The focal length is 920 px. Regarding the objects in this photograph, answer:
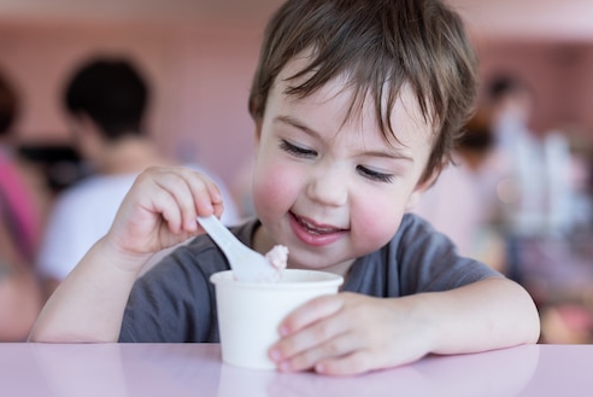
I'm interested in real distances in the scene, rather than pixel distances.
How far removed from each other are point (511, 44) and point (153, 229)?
752 cm

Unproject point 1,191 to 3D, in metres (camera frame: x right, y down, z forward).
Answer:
(-0.83, -0.02, 2.62)

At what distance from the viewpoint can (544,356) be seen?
751 mm

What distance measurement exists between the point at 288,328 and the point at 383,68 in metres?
0.37

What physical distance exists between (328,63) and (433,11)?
176 mm

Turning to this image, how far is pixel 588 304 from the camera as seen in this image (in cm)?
340

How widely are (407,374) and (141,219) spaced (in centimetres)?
32

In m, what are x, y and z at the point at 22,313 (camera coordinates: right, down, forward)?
(-0.65, 0.27, 2.21)

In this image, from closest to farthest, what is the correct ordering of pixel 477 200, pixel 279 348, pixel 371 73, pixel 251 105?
pixel 279 348
pixel 371 73
pixel 251 105
pixel 477 200

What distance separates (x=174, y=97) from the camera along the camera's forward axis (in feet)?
25.4

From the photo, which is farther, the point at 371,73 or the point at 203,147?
the point at 203,147

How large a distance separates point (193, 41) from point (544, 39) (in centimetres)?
283

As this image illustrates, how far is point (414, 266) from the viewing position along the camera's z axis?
1.10 meters

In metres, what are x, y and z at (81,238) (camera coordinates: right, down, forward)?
(-0.56, 0.10, 2.44)

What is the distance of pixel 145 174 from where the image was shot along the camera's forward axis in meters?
0.90

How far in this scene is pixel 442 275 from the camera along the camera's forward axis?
102cm

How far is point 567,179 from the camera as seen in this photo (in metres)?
4.50

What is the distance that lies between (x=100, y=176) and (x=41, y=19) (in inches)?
155

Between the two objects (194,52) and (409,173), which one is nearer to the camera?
(409,173)

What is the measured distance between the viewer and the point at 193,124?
7622 mm

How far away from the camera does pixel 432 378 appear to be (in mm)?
679

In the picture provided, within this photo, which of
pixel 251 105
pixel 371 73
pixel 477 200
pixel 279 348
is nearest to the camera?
pixel 279 348

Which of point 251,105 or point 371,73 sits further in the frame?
point 251,105
